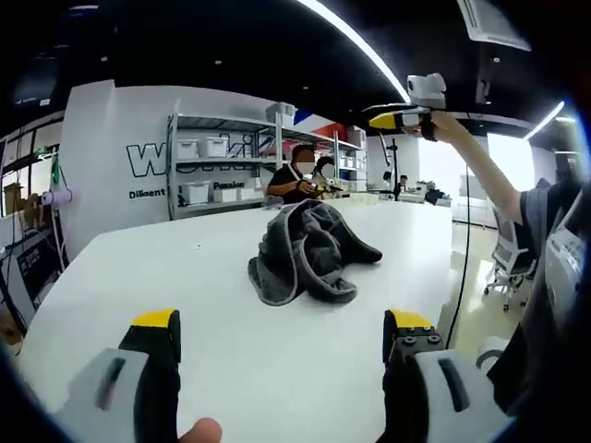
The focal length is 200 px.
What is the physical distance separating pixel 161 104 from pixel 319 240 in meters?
3.27

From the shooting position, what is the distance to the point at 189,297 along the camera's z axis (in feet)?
0.96

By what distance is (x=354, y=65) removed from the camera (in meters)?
2.41

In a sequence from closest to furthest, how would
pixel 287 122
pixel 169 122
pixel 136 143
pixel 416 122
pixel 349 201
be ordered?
pixel 416 122, pixel 349 201, pixel 136 143, pixel 169 122, pixel 287 122

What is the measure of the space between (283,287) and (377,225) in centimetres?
62.3

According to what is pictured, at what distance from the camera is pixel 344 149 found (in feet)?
16.24

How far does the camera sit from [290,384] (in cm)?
14.4

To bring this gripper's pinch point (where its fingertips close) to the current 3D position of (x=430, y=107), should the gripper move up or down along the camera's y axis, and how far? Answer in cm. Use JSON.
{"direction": "up", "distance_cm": 27.5}

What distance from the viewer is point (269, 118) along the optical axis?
11.230 ft

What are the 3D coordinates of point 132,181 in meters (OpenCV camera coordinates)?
(-2.217, -0.602, 2.047)

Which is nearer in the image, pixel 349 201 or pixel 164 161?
pixel 349 201

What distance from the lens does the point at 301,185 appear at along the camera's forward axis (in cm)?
166.9

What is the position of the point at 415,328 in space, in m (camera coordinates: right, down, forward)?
(0.066, 0.054, 0.075)

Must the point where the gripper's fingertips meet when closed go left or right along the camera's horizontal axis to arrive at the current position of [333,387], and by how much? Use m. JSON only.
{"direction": "right", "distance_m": 0.046}

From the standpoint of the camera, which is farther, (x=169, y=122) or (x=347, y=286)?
(x=169, y=122)

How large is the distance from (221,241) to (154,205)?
2466mm

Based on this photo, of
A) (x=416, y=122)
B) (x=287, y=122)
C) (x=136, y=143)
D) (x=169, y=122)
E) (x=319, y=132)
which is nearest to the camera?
(x=416, y=122)

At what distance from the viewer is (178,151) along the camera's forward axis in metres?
2.03

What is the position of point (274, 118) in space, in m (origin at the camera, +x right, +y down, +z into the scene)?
(-0.273, -1.962, 3.253)

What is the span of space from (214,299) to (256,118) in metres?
3.83

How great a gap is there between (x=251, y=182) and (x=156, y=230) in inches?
90.62

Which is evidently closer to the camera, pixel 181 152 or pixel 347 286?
pixel 347 286

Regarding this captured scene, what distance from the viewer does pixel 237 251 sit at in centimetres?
52.8

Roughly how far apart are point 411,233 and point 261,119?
369.1 cm

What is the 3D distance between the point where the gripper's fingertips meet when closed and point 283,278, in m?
0.21

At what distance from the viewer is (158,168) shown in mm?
2324

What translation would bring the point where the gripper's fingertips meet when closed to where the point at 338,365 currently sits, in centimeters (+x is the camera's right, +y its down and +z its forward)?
(5.5, 10.2, 4.0)
